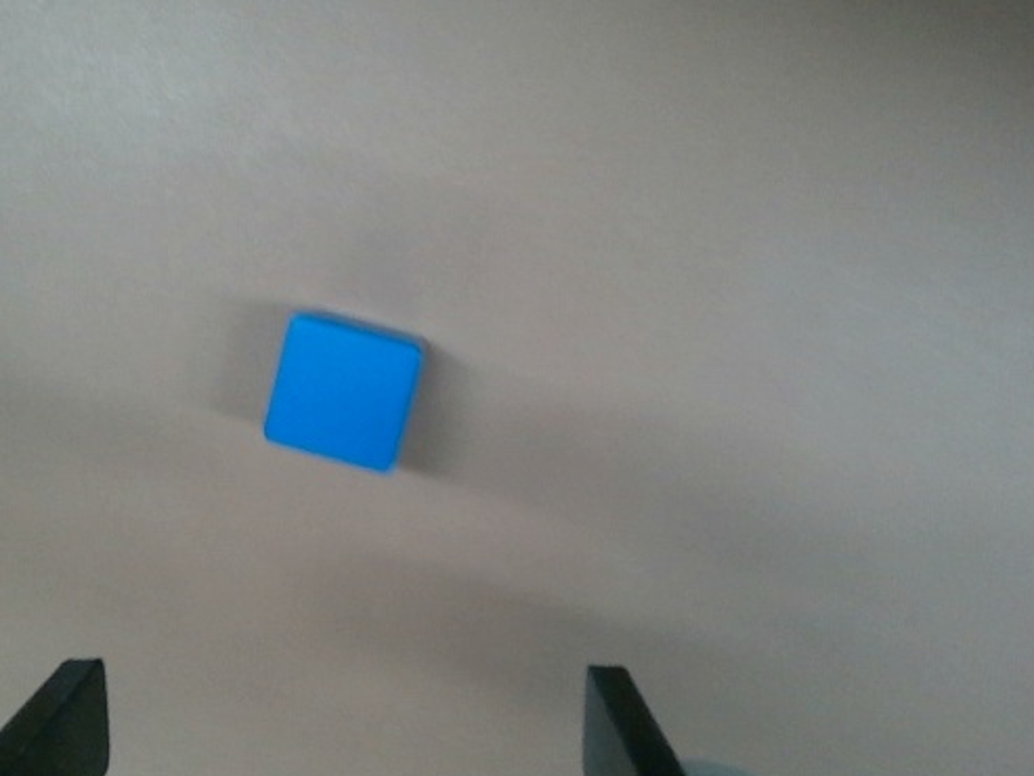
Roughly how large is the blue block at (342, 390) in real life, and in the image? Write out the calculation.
Actual size ≈ 5.0 cm
Opposite edges: (278, 374), (410, 408)
Apparent size = √((410 - 278)² + (408 - 374)²) = 136 px
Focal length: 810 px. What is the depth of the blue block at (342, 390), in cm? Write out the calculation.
Distance = focal length · actual size / apparent size = 810 · 5.0 / 136 = 29.8 cm
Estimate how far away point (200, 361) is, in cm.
34.4
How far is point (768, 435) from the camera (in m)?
0.339
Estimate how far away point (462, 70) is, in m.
0.322
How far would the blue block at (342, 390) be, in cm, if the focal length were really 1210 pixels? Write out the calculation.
Distance = focal length · actual size / apparent size = 1210 · 5.0 / 136 = 44.5 cm
